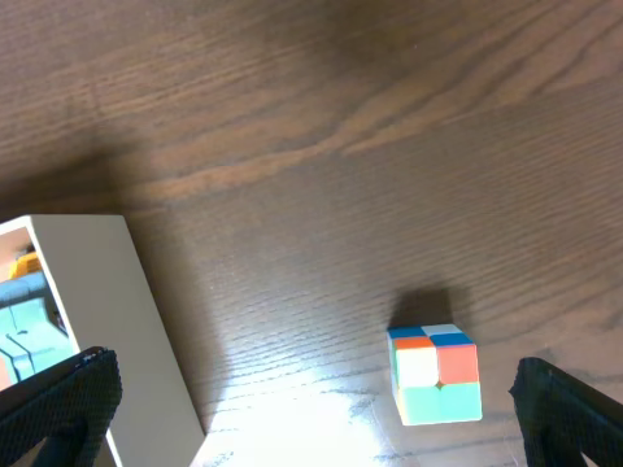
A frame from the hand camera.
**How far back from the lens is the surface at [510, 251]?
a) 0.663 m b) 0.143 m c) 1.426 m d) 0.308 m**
d

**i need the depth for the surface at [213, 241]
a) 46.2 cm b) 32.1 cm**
b

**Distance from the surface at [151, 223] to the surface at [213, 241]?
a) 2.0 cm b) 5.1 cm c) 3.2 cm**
b

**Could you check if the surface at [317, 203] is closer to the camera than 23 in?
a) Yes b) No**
a

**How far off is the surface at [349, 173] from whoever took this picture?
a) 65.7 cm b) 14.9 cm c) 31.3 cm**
c

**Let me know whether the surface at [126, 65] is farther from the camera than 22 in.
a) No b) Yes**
a

